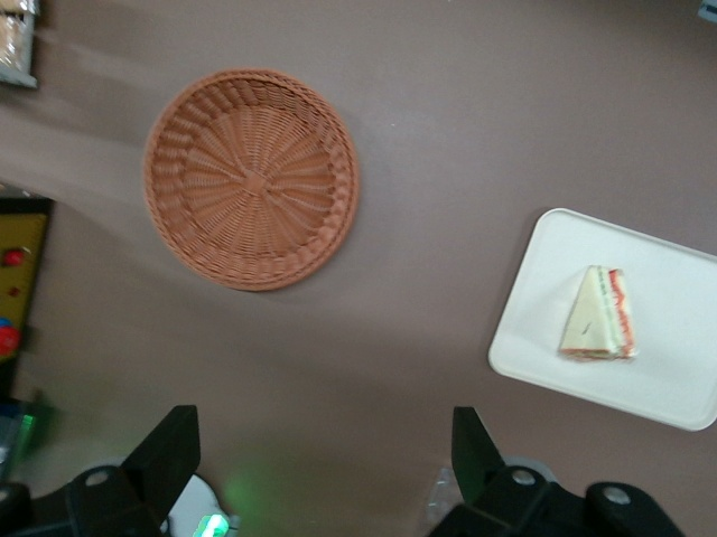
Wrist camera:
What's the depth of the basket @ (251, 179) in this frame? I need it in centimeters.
62.1 centimeters.
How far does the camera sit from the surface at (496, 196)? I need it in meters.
0.633 meters.
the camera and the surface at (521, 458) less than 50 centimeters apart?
No.
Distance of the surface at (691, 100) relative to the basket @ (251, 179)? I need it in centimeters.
63.1 centimeters.
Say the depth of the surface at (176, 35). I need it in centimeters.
60.6 centimeters.
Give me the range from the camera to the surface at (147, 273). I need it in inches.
25.9 inches.
